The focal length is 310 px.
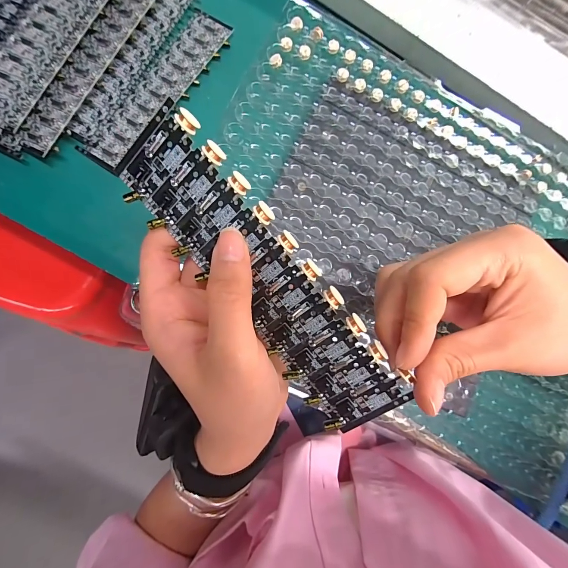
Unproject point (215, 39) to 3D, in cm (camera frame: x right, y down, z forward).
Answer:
(-5.9, -21.3, 26.5)

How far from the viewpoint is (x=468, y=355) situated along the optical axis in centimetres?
13.3

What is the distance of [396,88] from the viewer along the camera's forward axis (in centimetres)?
27.5

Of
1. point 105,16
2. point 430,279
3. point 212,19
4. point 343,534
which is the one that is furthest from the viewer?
point 212,19

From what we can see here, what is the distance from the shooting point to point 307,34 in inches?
10.40

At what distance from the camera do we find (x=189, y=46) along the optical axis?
0.263 metres

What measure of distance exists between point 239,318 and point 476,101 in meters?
0.314

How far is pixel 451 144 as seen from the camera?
279 millimetres

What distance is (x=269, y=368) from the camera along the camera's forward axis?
0.460 feet

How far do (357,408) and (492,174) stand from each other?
263 millimetres

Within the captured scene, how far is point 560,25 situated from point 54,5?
464 mm

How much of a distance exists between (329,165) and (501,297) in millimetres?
173

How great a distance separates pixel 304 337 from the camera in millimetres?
143

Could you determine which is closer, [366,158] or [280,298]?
[280,298]

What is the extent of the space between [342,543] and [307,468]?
0.161ft

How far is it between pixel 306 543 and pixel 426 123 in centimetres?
33.7

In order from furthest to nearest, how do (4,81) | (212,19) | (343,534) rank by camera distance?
(212,19)
(4,81)
(343,534)

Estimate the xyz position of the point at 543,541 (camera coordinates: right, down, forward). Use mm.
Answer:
(163, 162, 192)

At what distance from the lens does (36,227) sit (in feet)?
0.773

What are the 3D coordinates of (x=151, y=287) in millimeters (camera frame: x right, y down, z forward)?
(-60, 1, 139)

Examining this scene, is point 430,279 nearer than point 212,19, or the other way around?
point 430,279

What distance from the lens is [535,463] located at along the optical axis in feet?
0.873

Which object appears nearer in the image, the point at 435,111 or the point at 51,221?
the point at 51,221
